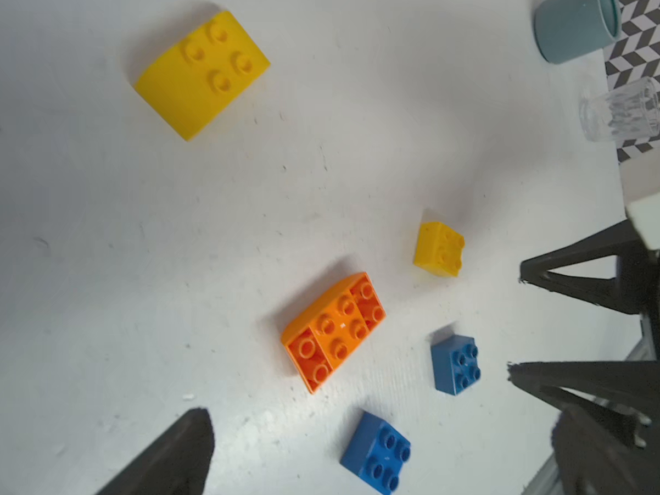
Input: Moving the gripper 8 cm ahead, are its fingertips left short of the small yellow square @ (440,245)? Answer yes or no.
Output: yes
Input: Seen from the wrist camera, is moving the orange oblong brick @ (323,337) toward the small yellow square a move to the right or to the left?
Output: right
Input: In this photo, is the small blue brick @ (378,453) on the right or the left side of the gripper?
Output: right
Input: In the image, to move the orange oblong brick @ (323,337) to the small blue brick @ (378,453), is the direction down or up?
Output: down
